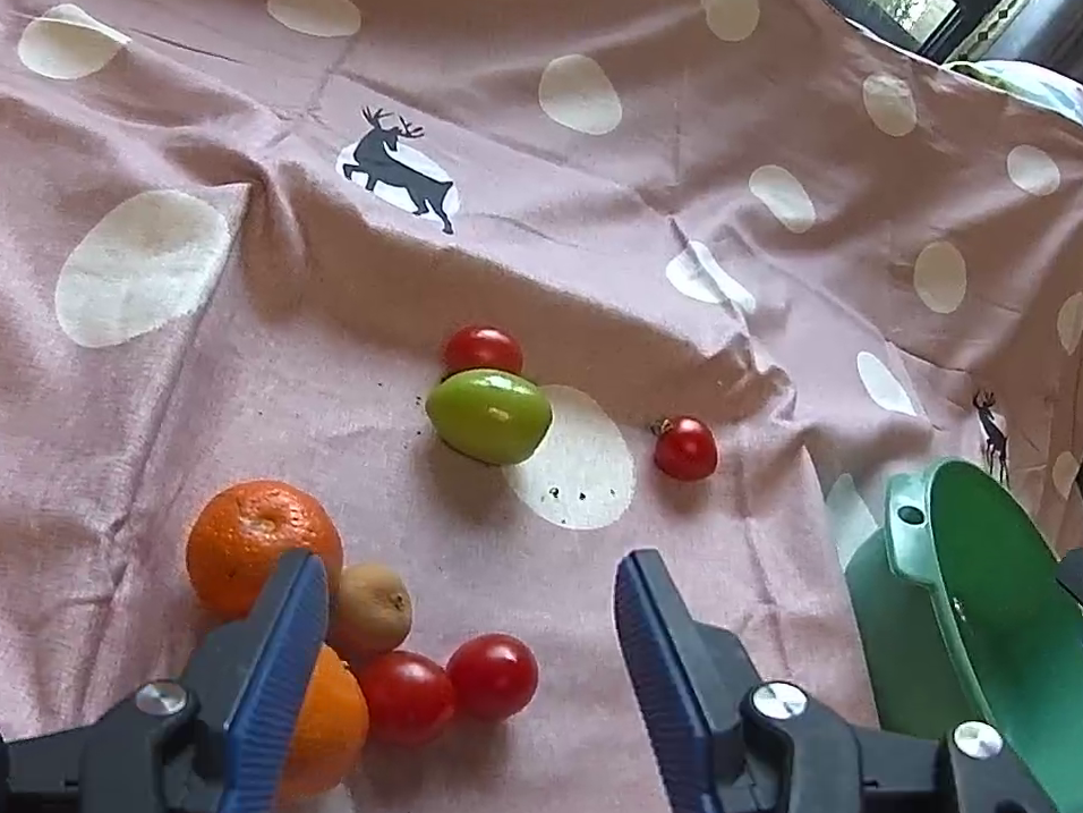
The estimated width of the green fruit located at (492, 414) is 4.4 cm.
Of the small tan fruit located at (373, 609) and the pink spotted cloth located at (127, 204), the shallower in depth is the small tan fruit.
Along the camera's viewing axis, the green fruit located at (492, 414) is 24.9 cm out.
The depth of the green bowl located at (932, 650) is 20.8 cm.
